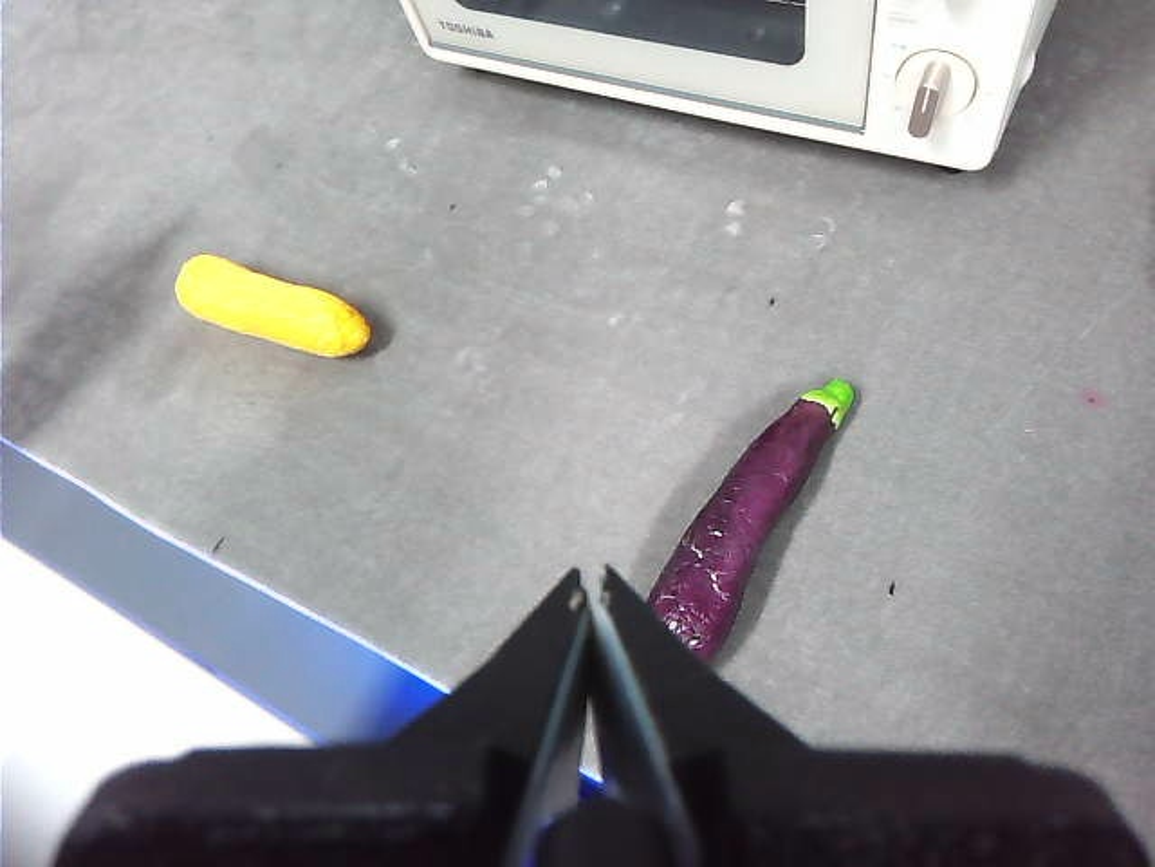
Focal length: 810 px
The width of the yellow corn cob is 3.5 cm.
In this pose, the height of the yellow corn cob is 3.7 cm.
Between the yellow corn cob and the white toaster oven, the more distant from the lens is the yellow corn cob.
